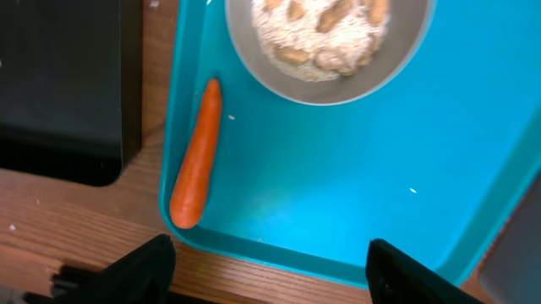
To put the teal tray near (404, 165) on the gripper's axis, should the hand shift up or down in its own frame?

down

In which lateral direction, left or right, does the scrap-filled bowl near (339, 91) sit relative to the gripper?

right

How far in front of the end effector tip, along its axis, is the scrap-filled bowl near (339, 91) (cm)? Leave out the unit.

12.4

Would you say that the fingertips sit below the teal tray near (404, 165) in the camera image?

yes

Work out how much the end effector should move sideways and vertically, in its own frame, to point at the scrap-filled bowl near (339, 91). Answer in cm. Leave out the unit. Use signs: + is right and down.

4.9, -2.5

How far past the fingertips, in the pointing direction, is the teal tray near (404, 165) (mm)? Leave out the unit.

141

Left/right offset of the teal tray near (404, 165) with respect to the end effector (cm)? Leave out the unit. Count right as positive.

11.8

